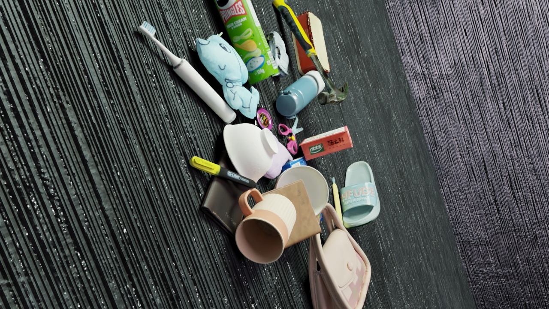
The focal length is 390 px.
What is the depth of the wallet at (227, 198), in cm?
67.1
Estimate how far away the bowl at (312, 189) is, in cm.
81.4
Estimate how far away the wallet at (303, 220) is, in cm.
76.6
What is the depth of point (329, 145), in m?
0.907
